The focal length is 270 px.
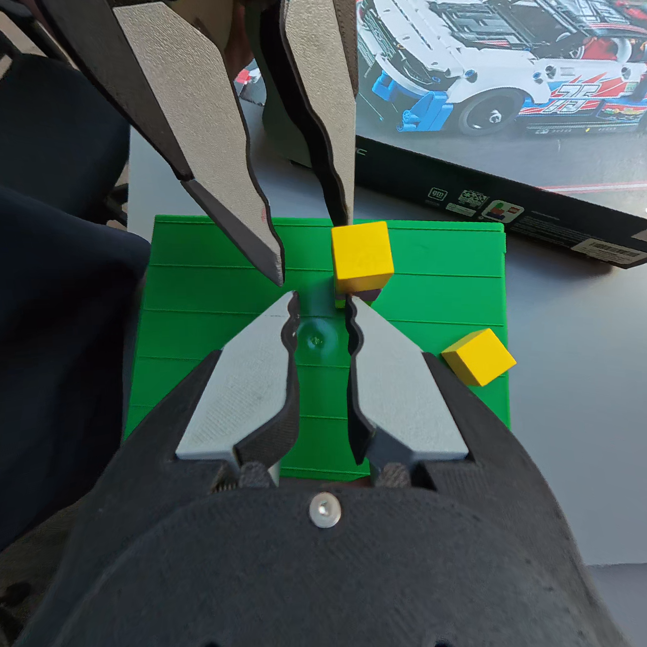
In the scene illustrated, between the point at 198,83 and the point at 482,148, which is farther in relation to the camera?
the point at 482,148

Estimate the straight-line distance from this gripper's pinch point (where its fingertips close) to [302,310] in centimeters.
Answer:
4.4

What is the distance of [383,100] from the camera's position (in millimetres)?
250

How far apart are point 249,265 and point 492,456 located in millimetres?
183

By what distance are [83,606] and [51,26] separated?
125 millimetres

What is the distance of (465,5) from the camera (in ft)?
0.844

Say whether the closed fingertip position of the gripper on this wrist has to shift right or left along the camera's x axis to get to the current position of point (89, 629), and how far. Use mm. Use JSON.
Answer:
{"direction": "left", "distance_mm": 32}

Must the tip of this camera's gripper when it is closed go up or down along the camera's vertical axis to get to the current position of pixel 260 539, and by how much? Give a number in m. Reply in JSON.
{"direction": "down", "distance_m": 0.051}

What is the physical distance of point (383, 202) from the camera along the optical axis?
1.020 feet

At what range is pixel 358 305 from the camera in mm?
122

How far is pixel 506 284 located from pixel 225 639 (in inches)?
13.48

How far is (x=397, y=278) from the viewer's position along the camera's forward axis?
19.5 centimetres

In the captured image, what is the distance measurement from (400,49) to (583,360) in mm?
355

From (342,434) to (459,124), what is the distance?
28.1 cm

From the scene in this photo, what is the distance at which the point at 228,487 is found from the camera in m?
0.063

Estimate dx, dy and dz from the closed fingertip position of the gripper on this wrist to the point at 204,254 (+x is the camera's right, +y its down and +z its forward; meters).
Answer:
(-0.089, -0.038, 0.052)

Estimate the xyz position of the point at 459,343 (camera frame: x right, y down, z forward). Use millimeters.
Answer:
(88, 13, 175)

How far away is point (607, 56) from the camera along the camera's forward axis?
0.243m

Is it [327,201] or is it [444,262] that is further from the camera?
[444,262]

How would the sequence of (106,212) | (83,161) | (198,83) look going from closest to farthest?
(198,83), (83,161), (106,212)

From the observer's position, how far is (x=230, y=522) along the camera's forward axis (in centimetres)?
4.8

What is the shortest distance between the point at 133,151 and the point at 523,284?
483 millimetres

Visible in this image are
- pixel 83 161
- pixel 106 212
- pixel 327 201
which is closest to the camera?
pixel 327 201

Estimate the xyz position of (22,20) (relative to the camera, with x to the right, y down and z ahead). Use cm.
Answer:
(-63.2, -63.6, 57.0)

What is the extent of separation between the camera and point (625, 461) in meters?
0.265

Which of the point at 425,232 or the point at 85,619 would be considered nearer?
the point at 85,619

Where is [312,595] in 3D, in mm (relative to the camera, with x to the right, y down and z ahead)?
(-2, 40, 40)
